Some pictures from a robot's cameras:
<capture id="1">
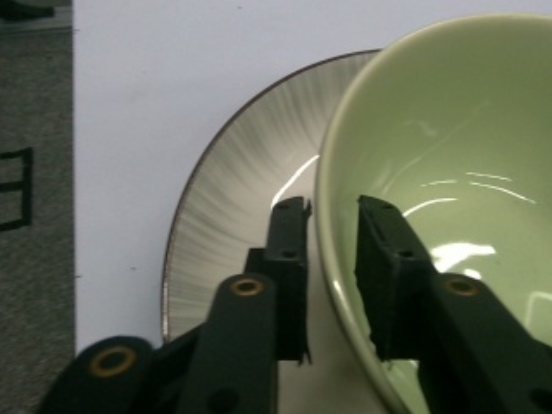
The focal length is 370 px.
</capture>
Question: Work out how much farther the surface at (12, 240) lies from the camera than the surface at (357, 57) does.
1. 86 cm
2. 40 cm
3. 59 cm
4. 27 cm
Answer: 3

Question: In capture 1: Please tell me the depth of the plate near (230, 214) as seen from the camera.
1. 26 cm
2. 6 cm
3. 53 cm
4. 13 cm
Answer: 4

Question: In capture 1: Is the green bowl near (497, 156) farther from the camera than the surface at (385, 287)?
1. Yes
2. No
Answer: 1

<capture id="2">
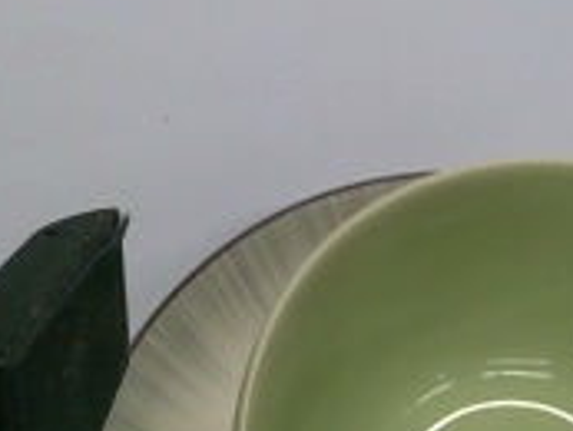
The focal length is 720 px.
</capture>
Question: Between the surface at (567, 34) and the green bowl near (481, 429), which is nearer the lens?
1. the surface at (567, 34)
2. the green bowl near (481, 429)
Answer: 2

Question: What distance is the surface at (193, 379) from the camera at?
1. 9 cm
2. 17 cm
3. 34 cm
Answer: 2

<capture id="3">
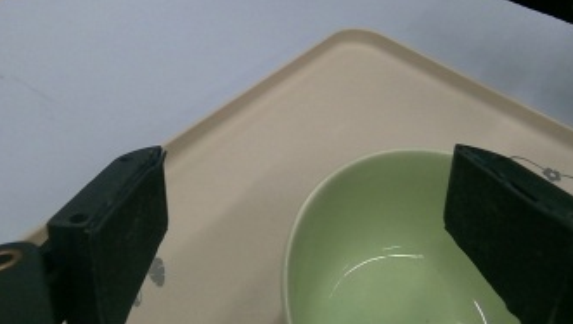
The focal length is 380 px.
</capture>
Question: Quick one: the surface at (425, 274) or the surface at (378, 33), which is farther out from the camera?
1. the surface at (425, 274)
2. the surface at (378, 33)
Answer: 2

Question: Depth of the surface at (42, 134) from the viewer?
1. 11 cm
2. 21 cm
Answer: 2

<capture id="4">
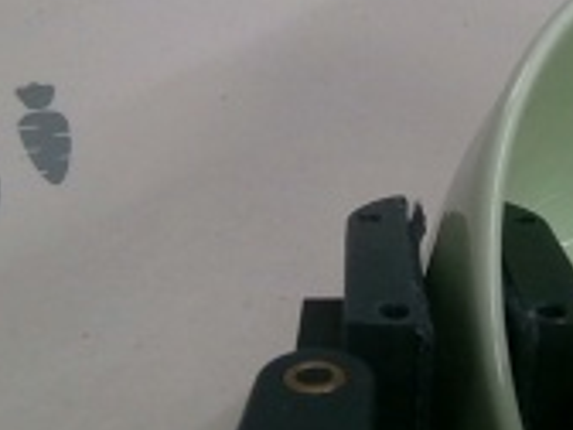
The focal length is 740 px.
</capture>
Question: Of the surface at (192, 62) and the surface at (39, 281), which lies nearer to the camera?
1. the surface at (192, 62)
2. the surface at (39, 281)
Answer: 2

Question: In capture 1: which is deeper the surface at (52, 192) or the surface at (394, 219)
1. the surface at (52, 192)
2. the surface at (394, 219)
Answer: 1

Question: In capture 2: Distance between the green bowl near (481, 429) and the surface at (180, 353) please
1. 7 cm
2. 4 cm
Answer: 1

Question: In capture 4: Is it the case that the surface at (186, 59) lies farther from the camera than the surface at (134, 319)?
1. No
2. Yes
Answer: 2

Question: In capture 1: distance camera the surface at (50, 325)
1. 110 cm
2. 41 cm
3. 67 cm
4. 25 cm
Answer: 3

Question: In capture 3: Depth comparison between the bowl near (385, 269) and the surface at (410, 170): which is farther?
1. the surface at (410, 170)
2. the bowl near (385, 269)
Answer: 2

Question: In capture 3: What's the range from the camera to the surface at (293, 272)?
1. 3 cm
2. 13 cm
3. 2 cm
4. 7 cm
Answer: 2

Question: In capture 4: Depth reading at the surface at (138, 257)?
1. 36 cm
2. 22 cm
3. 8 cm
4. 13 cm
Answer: 4

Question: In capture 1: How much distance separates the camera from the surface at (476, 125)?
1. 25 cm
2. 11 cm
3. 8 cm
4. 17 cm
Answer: 2

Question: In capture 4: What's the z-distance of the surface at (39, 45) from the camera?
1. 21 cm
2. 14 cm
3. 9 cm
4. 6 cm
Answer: 2

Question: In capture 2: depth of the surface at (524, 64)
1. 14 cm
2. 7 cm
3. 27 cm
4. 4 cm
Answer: 3

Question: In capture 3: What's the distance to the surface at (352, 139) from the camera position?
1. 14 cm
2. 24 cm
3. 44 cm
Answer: 2

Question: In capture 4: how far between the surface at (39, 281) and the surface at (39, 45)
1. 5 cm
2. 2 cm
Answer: 1

